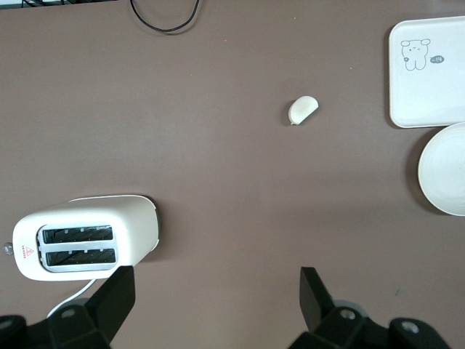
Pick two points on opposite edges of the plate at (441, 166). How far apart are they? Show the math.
True span: about 17.2 cm
Opposite edges: (441, 130), (441, 210)
Span in the image = 210 - 130 = 80 px
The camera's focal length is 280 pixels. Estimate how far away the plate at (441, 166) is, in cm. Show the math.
Distance = focal length * true span / span in the image = 280 * 17.2 / 80 = 60.2 cm
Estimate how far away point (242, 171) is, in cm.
63.0
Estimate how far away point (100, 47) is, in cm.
62.3
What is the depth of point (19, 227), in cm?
49.9
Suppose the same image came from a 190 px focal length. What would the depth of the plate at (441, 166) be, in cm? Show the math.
Distance = focal length * true span / span in the image = 190 * 17.2 / 80 = 40.9 cm
